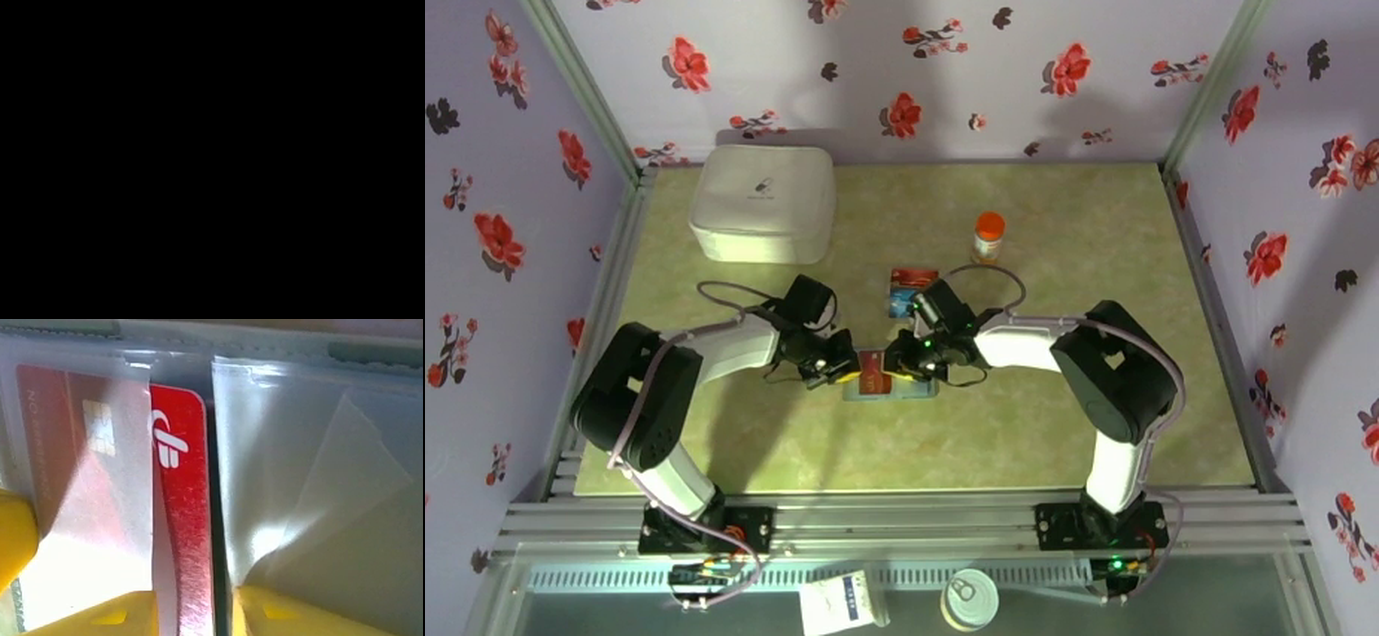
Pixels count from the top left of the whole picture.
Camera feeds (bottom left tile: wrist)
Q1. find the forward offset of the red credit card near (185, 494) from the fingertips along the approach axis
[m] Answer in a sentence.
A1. The approach depth from the fingertips to the red credit card near (185, 494) is about 0.009 m.

